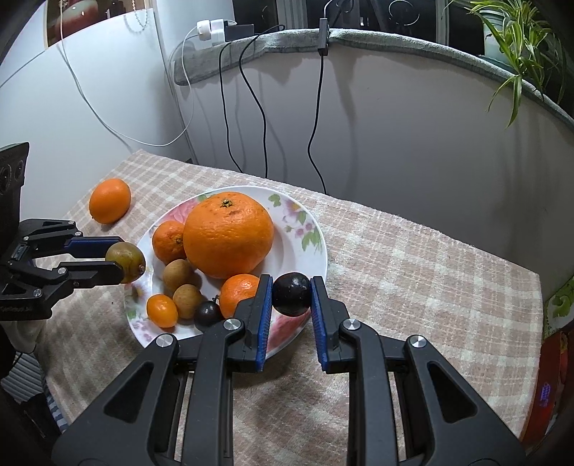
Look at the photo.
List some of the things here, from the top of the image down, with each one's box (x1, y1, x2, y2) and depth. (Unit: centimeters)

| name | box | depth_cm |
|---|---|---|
| orange fruit | [89, 179, 131, 224] | 24.4 |
| white floral plate | [124, 186, 328, 357] | 18.0 |
| large orange fruit | [183, 192, 274, 279] | 14.9 |
| orange fruit | [152, 220, 186, 264] | 17.0 |
| orange fruit | [219, 274, 259, 319] | 14.1 |
| orange fruit | [146, 294, 178, 328] | 13.2 |

